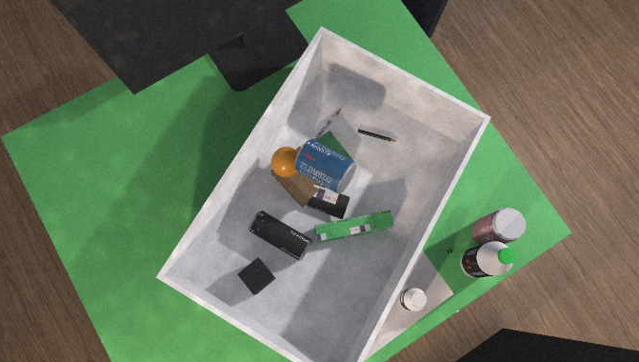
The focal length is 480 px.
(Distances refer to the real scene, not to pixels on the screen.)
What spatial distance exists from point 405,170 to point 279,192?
11.61 inches

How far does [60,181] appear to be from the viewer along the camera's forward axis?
1104 mm

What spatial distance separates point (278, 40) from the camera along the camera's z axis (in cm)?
118.2

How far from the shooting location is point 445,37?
225.1cm

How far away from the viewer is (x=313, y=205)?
107.6 cm

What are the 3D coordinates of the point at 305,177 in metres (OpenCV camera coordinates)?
(-0.032, -0.008, 1.074)

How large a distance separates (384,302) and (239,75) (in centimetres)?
62.4

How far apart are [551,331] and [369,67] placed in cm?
150.4

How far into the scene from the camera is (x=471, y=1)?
2.298 m

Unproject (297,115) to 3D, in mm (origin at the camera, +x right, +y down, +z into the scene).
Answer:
(-52, -155, 1144)

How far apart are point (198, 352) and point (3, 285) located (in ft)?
4.559

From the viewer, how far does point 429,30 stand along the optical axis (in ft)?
7.078

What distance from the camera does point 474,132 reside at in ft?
3.290

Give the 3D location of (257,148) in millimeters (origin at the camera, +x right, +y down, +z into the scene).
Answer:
(-131, -70, 1023)

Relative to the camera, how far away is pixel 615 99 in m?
2.187

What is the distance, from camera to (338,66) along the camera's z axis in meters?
1.115

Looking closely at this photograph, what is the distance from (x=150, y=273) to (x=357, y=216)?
466 mm
